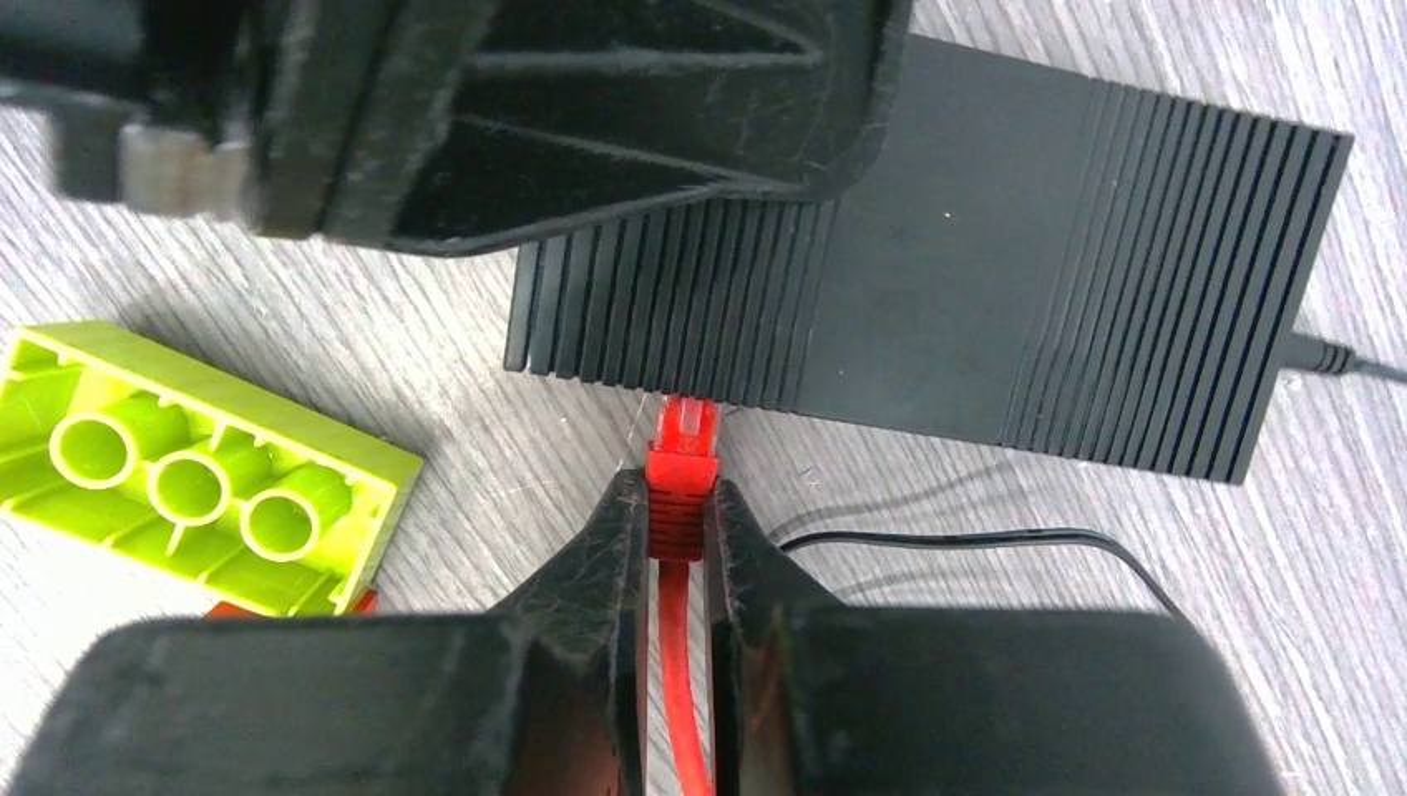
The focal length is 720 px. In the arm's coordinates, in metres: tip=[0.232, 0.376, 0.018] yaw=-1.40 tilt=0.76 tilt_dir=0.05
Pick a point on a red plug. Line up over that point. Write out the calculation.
Red plug: at (682, 456)
Spot straight below the gripper: (680, 493)
Error right in the image ≈ -0.001 m
Error up in the image ≈ 0.011 m
Image right, in the arm's axes = (cos(yaw), sin(yaw)) = (cos(-1.40), sin(-1.40)) = (0.170, -0.985)
Image up, in the arm's axes = (-sin(yaw), cos(yaw)) = (0.985, 0.170)
Move = error right * image right + error up * image up = -0.001 * (0.170, -0.985) + 0.011 * (0.985, 0.170) = (0.011, 0.003) m
Goal = tip + move = (0.232, 0.376) + (0.011, 0.003) = (0.243, 0.379) m
Length of the move = sqrt(0.011^2 + 0.003^2) = 0.011 m
Lined up to begin with (within 0.02 m)? 0.011 < 0.02, so yes
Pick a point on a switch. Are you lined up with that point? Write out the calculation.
Switch: at (996, 249)
Spot straight below the gripper: (680, 493)
Error right in the image ≈ 0.052 m
Error up in the image ≈ 0.049 m
Image right, in the arm's axes = (cos(yaw), sin(yaw)) = (cos(-1.40), sin(-1.40)) = (0.170, -0.985)
Image up, in the arm's axes = (-sin(yaw), cos(yaw)) = (0.985, 0.170)
Move = error right * image right + error up * image up = 0.052 * (0.170, -0.985) + 0.049 * (0.985, 0.170) = (0.057, -0.043) m
Goal = tip + move = (0.232, 0.376) + (0.057, -0.043) = (0.289, 0.333) m
Length of the move = sqrt(0.057^2 + (-0.043)^2) = 0.071 m
Lined up (within 0.02 m)? 0.071 >= 0.02, so no
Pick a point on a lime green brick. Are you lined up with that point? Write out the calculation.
Lime green brick: at (199, 473)
Spot straight below the gripper: (680, 493)
Error right in the image ≈ -0.089 m
Error up in the image ≈ 0.009 m
Image right, in the arm's axes = (cos(yaw), sin(yaw)) = (cos(-1.40), sin(-1.40)) = (0.170, -0.985)
Image up, in the arm's axes = (-sin(yaw), cos(yaw)) = (0.985, 0.170)
Move = error right * image right + error up * image up = -0.089 * (0.170, -0.985) + 0.009 * (0.985, 0.170) = (-0.006, 0.089) m
Goal = tip + move = (0.232, 0.376) + (-0.006, 0.089) = (0.226, 0.465) m
Length of the move = sqrt((-0.006)^2 + 0.089^2) = 0.089 m
Lined up (within 0.02 m)? 0.089 >= 0.02, so no
